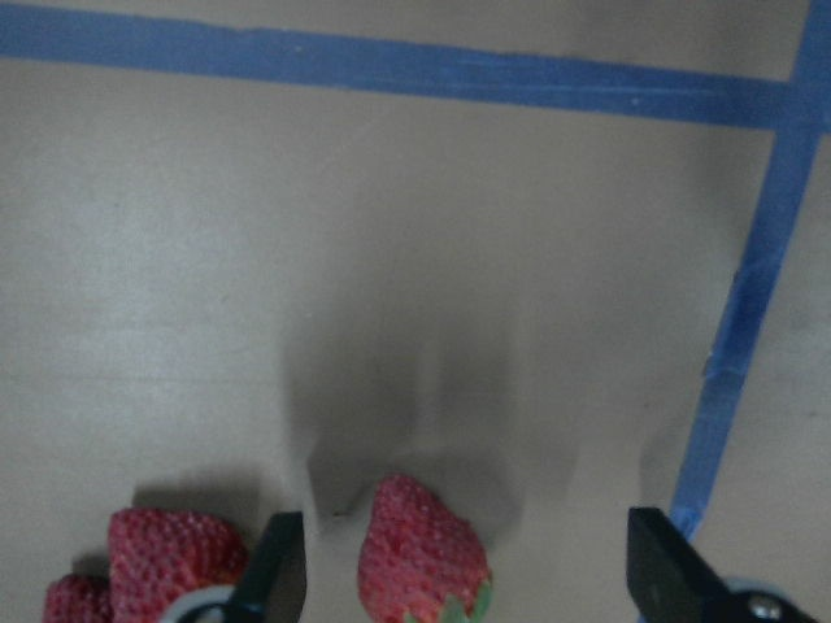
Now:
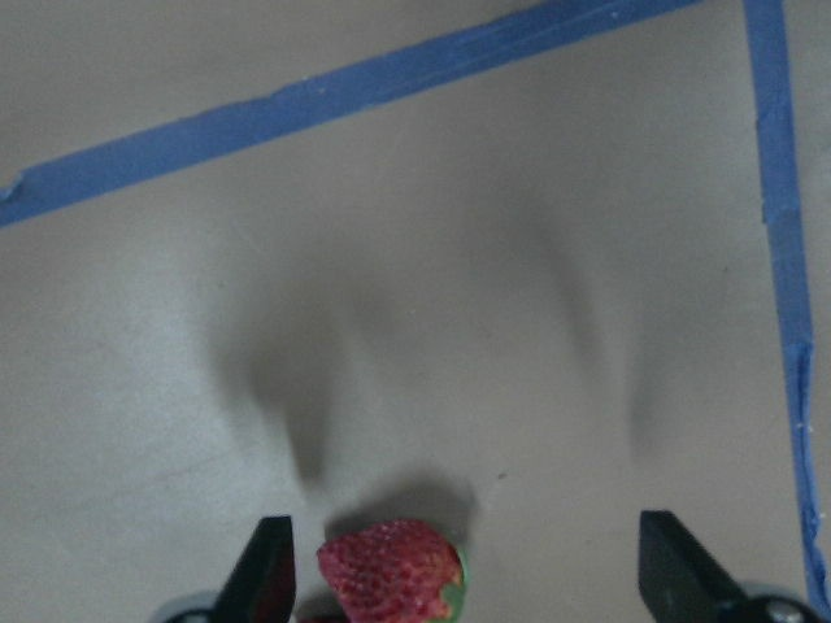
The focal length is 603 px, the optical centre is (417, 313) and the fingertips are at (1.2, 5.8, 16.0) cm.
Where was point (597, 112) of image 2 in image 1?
[578, 192]
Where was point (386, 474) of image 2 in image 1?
[220, 464]
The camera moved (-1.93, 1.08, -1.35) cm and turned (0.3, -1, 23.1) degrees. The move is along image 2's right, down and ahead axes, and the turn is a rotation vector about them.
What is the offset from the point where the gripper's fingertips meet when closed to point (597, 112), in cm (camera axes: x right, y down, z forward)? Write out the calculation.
Same point in image 1: (578, 192)
Lens distortion: small
Without the rotation = (578, 192) rotated by (-0.3, 1, -23.1) degrees = (529, 139)
Shift in x = 529 - 597 = -68 px
Pixels from centre = 529 - 417 = 112 px
Depth = (focal length × move right - pixels from centre × move ahead) / shift = (603 × (-1.93) - 112 × (-1.35)) / (-68) = (-1163.79 - (-151.2)) / (-68) = -1012.59 / (-68) = 14.9 cm
Right of the camera = (x - centre x) × depth / focal length = (597 - 417) × 14.9 / 603 = 4.4 cm
Down from the camera = (y - centre y) × depth / focal length = (112 - 313) × 14.9 / 603 = -5.0 cm
From the fingertips = (right, down, depth) - fingertips = (4.4, -5.0, 14.9) - (1.2, 5.8, 16.0) = (3.2, -10.8, -1.1) cm
If I closed now, would that point be between the fingertips? no
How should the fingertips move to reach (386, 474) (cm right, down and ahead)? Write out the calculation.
Same point in image 1: (220, 464)
Lens distortion: small
Without the rotation = (220, 464) rotated by (-0.3, 1, -23.1) degrees = (306, 530)
Shift in x = 306 - 386 = -80 px
Pixels from centre = 306 - 417 = -111 px
Depth = (focal length × move right - pixels from centre × move ahead) / shift = (603 × (-1.93) - (-111) × (-1.35)) / (-80) = (-1163.79 - 149.85) / (-80) = -1313.64 / (-80) = 16.4 cm
Right of the camera = (x - centre x) × depth / focal length = (386 - 417) × 16.4 / 603 = -0.8 cm
Down from the camera = (y - centre y) × depth / focal length = (474 - 313) × 16.4 / 603 = 4.4 cm
From the fingertips = (right, down, depth) - fingertips = (-0.8, 4.4, 16.4) - (1.2, 5.8, 16.0) = (-2.0, -1.4, 0.4) cm
If I closed now, would that point be between the fingertips? maybe
